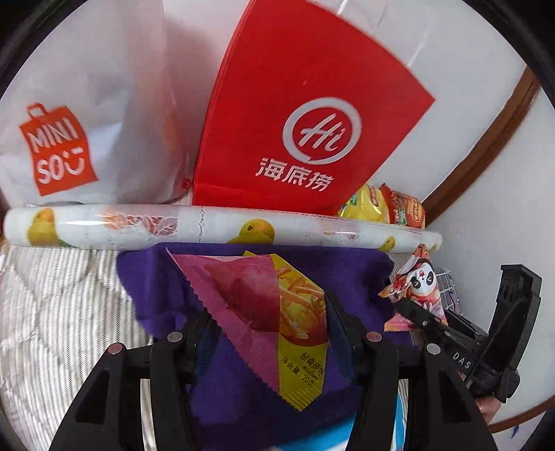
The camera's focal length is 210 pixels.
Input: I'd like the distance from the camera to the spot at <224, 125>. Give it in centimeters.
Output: Roughly 17 centimeters.
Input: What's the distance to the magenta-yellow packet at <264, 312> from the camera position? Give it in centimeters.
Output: It's about 10 centimeters away.
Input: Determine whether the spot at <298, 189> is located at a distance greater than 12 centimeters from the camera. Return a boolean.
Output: True
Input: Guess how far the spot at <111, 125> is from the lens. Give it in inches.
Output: Approximately 4 inches.
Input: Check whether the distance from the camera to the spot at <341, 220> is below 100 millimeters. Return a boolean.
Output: False
